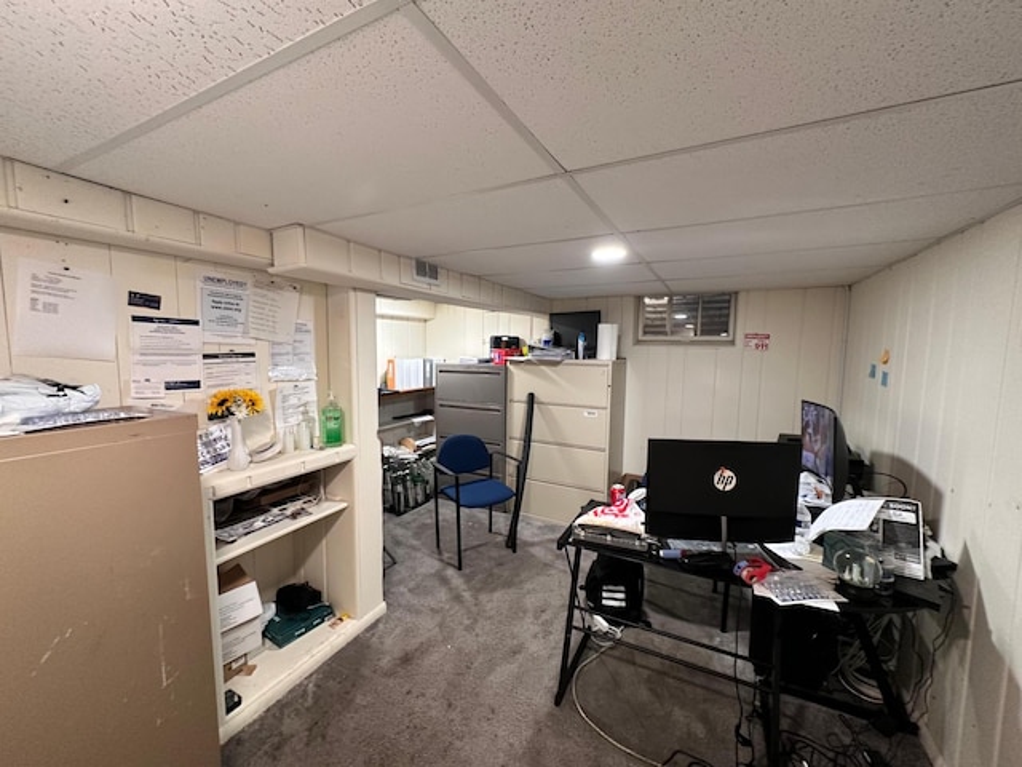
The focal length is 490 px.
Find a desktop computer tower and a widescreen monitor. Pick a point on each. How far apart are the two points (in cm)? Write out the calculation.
Desktop computer tower: pixel (796, 643), depth ≈ 193.1 cm
Widescreen monitor: pixel (722, 491), depth ≈ 176.0 cm
Offset across the image ≈ 72.7 cm
Depth offset = 193.1 - 176.0 = 17.1 cm
Distance = √(offset across the image² + depth offset²) = √(72.7² + 17.1²) = 74.7 cm
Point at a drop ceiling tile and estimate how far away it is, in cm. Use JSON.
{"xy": [329, 136], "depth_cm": 115.8}
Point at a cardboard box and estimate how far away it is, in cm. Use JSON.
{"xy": [237, 598], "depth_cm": 192.4}
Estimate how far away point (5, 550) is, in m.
1.151
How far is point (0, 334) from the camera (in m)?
1.389
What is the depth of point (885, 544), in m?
1.662
